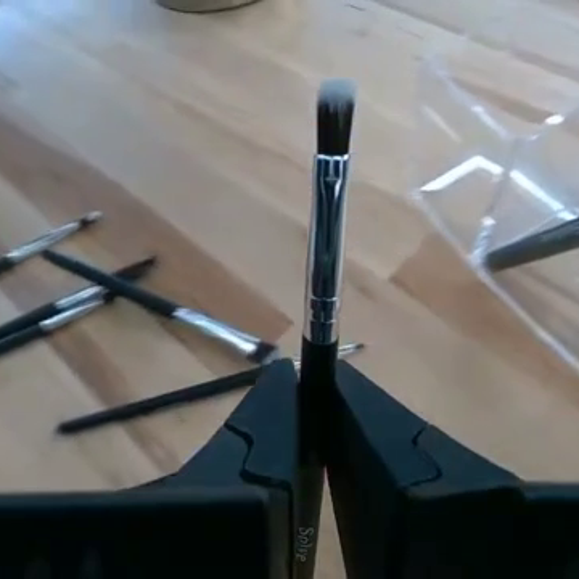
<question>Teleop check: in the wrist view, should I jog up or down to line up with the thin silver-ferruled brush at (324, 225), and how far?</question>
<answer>Up: 4 cm.</answer>
